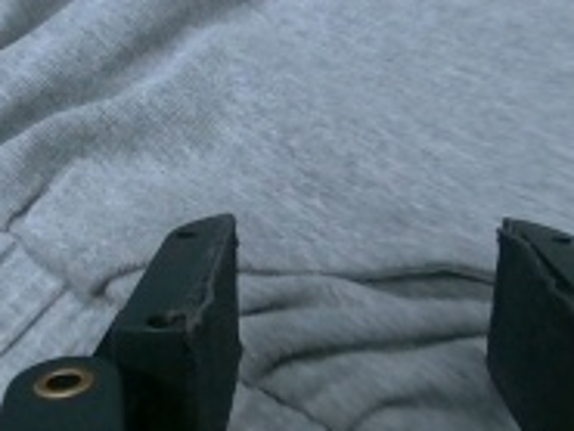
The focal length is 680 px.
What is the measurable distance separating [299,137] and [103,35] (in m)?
0.054

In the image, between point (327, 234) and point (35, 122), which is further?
point (35, 122)

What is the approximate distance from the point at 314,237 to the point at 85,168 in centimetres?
4.5

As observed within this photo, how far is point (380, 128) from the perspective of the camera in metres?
0.122

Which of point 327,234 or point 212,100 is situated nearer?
point 327,234

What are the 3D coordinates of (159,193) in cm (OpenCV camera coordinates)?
(-2.1, -0.4, 11.6)

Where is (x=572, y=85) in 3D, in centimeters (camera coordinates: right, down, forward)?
(5.5, -2.5, 12.8)

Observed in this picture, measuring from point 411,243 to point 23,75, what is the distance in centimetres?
8.6

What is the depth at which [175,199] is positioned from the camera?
114 mm

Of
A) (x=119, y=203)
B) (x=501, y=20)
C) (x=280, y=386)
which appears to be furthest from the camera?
(x=501, y=20)

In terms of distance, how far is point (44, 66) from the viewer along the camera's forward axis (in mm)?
140

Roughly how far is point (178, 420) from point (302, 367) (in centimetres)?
2.4

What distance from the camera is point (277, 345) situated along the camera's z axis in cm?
9.3

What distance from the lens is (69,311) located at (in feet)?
0.326

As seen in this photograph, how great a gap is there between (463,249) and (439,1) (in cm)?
7.1

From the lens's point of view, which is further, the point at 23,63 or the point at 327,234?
the point at 23,63

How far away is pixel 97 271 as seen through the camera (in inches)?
4.02

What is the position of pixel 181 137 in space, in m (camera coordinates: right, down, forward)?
(-0.019, -0.014, 0.125)

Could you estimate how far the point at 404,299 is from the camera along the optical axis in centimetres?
9.7

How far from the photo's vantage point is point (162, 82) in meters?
0.136

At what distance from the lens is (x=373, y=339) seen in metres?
0.092

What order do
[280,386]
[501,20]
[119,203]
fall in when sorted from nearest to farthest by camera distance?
[280,386] → [119,203] → [501,20]
